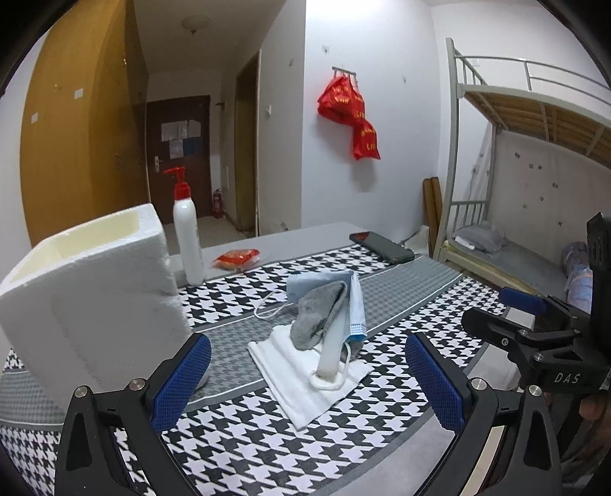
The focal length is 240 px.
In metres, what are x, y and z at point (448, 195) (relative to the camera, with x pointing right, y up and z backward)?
(0.848, 0.425, -1.191)

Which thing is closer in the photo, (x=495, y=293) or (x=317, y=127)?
(x=495, y=293)

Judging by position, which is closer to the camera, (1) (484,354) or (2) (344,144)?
(1) (484,354)

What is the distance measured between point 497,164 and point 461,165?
1.297ft

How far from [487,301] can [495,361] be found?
0.159m

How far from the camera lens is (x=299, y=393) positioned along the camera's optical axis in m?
0.201

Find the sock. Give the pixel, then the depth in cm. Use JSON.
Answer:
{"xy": [317, 319], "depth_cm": 26.7}

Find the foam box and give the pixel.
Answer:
[92,301]

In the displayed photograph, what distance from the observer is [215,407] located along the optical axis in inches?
7.20

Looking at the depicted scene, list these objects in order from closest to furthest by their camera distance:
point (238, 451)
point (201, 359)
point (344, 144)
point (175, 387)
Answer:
point (175, 387)
point (201, 359)
point (238, 451)
point (344, 144)

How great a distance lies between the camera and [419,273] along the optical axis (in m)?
0.427

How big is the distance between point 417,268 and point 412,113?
1903mm

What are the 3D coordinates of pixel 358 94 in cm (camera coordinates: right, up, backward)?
(33.1, 112.3, -121.3)

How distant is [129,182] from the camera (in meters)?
1.732

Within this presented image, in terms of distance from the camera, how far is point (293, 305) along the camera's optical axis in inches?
13.24

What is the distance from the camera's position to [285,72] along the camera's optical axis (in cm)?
123.1

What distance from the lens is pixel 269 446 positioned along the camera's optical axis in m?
0.153

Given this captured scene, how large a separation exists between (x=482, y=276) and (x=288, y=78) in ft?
5.826

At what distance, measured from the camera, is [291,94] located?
1244mm
